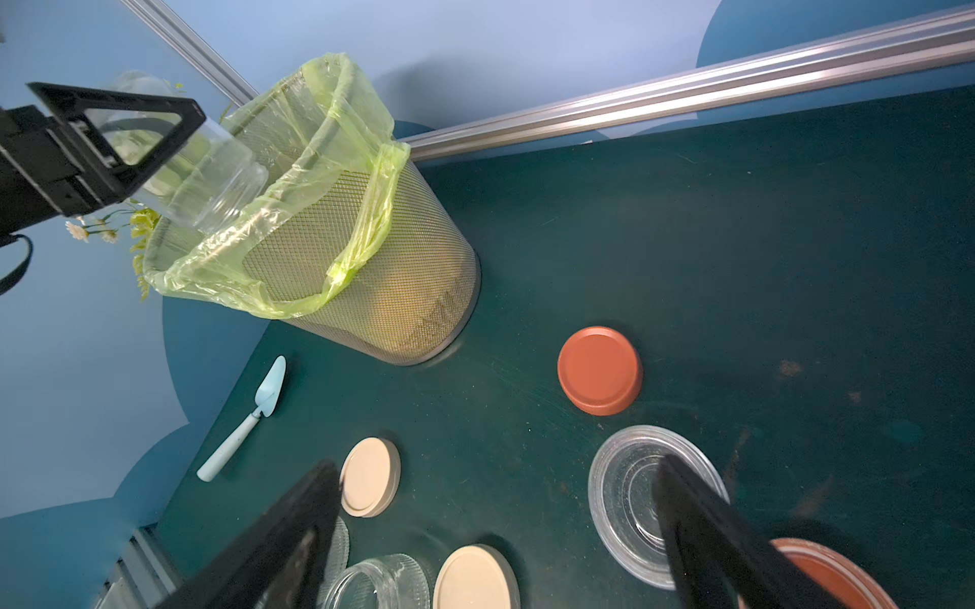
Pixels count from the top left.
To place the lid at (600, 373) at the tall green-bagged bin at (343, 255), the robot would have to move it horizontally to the left in the image.
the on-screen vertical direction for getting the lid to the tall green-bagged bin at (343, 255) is up
